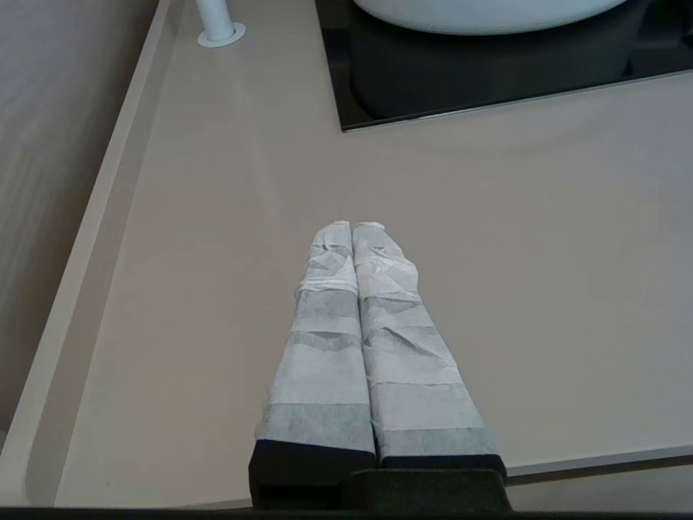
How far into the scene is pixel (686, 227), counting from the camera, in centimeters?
It's roughly 29.7 centimeters from the lens.
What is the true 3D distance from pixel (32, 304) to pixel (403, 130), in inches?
Somewhere around 12.4 inches.
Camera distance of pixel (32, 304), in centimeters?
Around 32.6 centimeters.
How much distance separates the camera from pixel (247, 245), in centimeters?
Depth: 32.8 centimeters.
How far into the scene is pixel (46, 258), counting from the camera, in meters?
About 0.345 meters.
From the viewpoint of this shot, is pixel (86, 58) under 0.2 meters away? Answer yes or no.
no
